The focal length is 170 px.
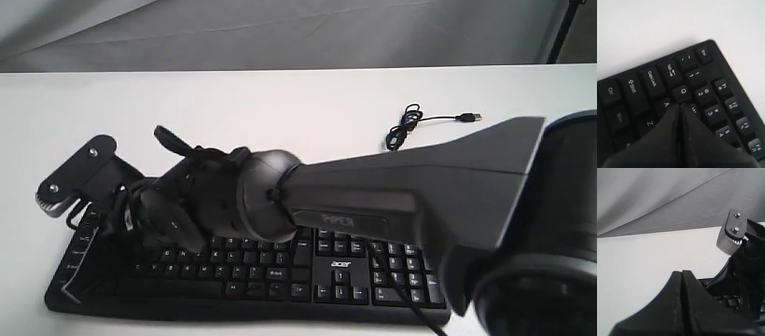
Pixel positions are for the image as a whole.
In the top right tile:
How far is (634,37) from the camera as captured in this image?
194 millimetres

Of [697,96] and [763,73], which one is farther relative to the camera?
[763,73]

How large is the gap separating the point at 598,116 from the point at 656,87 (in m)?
0.055

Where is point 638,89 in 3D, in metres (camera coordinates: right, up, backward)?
(-0.038, -0.005, -0.155)

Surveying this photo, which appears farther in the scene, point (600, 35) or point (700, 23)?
point (700, 23)

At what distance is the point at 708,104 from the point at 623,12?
14.8 cm

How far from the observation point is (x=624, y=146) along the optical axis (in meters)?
0.140

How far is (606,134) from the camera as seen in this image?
5.68 inches

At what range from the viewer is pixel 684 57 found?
0.169 m

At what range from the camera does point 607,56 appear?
0.182 meters

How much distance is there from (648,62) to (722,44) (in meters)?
0.090

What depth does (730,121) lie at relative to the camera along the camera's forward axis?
154mm

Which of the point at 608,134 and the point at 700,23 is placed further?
the point at 700,23

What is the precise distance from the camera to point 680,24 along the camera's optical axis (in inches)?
8.19

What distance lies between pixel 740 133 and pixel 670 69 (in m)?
0.083

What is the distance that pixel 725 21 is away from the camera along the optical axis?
0.217 m

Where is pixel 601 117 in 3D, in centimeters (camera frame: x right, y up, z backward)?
(-6.8, -2.8, -14.8)

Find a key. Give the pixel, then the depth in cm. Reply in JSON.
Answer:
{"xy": [666, 104], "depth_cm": 15.3}
